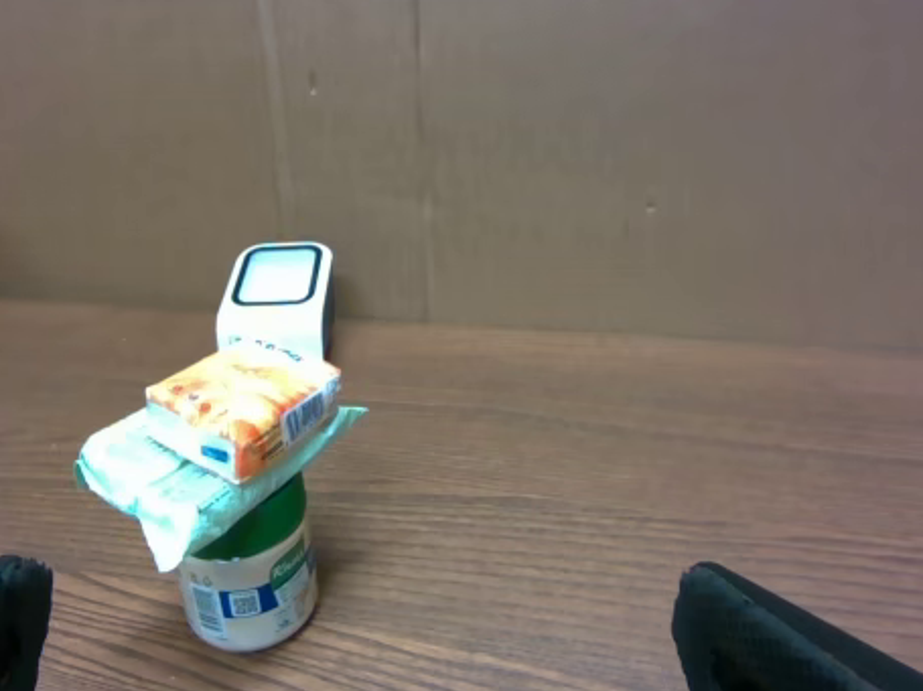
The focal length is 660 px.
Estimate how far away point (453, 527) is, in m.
0.38
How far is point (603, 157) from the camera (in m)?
0.54
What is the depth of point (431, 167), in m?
0.59
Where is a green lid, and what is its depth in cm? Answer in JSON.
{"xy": [272, 519], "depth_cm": 28.9}
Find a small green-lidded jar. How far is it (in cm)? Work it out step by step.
Pixel: (250, 574)
Edges: (193, 630), (310, 542)
Size in the image = √((310 − 193)² + (630 − 542)²) = 146 px
Real size ≈ 6.9 cm
Distance = focal length × real size ÷ size in the image = 660 × 6.9 ÷ 146 = 31.2 cm
